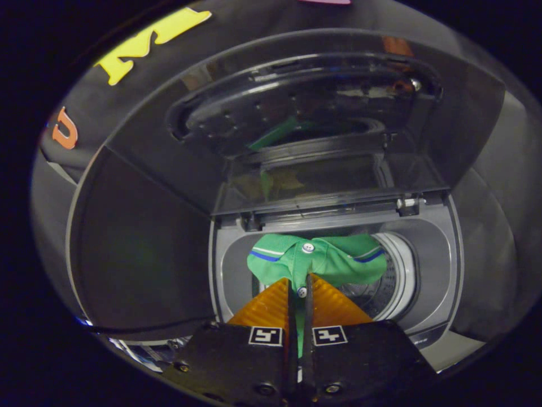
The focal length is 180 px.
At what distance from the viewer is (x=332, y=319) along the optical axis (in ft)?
0.236

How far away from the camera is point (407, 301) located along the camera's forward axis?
6.60 inches

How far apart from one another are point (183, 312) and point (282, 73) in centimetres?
37.8

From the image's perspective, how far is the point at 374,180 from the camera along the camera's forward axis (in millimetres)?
168

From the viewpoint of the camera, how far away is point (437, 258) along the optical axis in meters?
0.152

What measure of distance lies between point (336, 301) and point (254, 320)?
0.051 m

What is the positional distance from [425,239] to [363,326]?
0.686ft

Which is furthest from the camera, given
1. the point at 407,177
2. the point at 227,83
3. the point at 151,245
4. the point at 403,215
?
the point at 151,245

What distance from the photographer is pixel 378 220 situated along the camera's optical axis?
7.73 inches

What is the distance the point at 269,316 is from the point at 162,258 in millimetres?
241

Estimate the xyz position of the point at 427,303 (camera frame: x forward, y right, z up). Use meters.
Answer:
(0.132, 0.197, -0.155)

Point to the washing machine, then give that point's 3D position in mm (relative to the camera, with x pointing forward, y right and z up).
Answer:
(435,272), at (149, 214, -108)

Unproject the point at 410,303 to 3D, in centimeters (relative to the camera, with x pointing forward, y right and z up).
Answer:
(16.3, 19.2, -16.9)

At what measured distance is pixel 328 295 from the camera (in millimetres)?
97

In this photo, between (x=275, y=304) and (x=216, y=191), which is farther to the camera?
(x=216, y=191)

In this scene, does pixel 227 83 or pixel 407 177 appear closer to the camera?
pixel 227 83

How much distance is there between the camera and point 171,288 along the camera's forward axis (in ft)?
0.775

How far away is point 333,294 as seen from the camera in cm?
9.8
